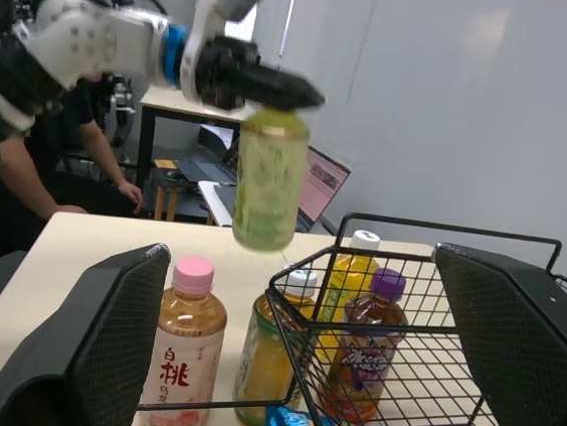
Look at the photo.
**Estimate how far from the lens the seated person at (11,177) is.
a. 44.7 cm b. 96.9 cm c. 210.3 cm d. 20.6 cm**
b. 96.9 cm

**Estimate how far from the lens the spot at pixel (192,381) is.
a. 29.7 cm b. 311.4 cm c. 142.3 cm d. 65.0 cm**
a. 29.7 cm

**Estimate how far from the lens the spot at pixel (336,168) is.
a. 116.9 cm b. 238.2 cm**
a. 116.9 cm

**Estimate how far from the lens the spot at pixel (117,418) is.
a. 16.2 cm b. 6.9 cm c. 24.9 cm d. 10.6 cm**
b. 6.9 cm

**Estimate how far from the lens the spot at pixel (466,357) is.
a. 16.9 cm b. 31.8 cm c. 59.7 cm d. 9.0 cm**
d. 9.0 cm

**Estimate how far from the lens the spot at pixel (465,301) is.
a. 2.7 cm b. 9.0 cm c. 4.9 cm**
b. 9.0 cm

